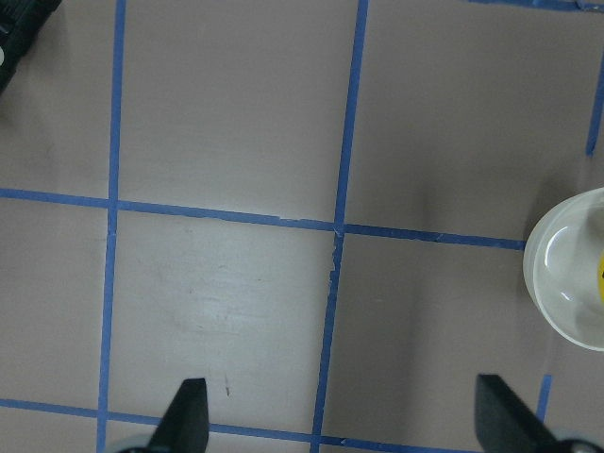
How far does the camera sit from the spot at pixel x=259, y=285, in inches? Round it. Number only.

18

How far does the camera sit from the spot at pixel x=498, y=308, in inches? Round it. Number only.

18

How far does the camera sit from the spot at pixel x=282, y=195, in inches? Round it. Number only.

18

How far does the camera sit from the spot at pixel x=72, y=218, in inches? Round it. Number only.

18

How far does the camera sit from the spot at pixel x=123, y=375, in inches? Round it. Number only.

19

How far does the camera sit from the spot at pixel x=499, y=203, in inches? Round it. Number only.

18

